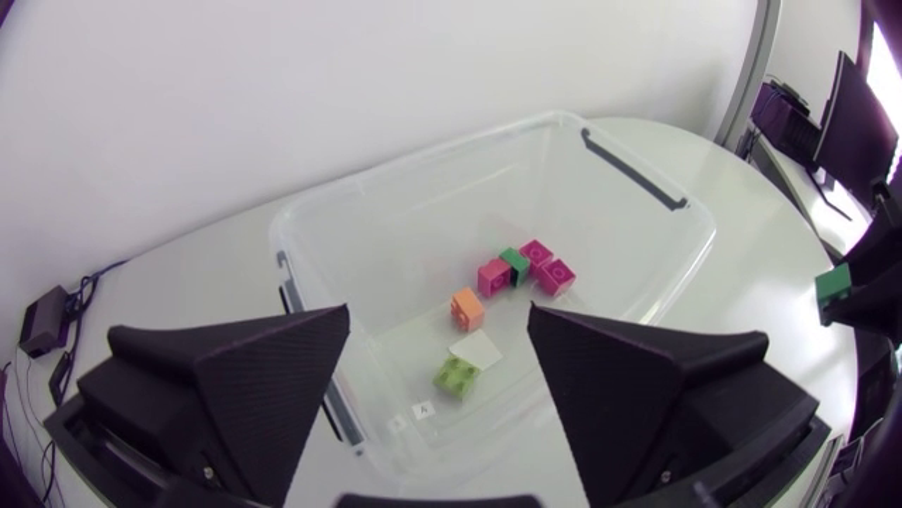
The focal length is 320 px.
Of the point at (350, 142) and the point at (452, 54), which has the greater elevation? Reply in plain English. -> The one that's higher is the point at (452, 54).
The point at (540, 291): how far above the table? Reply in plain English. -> The point at (540, 291) is 0 millimetres above the table.
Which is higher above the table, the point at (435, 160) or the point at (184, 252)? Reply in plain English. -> Of the point at (435, 160) and the point at (184, 252), the point at (435, 160) is higher.
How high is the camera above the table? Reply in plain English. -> The camera is 308 millimetres above the table.
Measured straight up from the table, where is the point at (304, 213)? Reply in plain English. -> Relative to the table, the height of the point at (304, 213) is 172 millimetres.
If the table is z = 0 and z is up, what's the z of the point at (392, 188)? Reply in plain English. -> The point at (392, 188) is 161 millimetres above the table.
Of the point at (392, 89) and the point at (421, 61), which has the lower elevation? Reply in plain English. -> The one that's lower is the point at (392, 89).
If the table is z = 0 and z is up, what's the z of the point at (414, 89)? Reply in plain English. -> The point at (414, 89) is 118 millimetres above the table.
